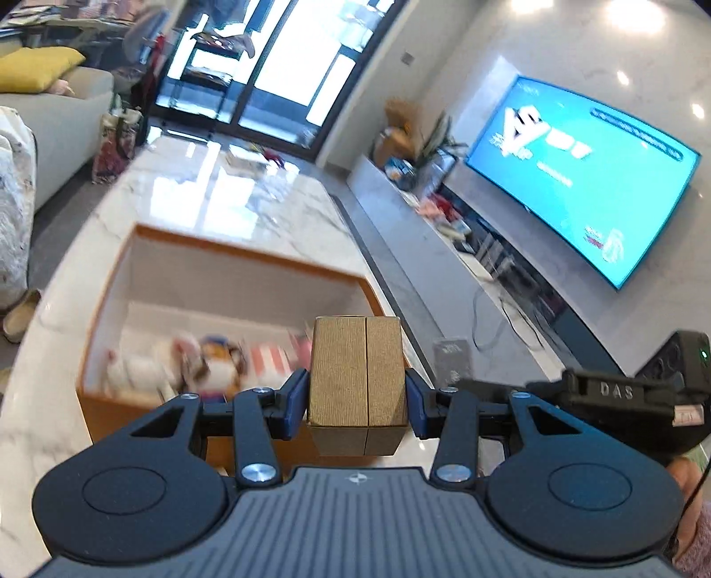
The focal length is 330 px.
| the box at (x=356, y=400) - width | 3.7 cm |
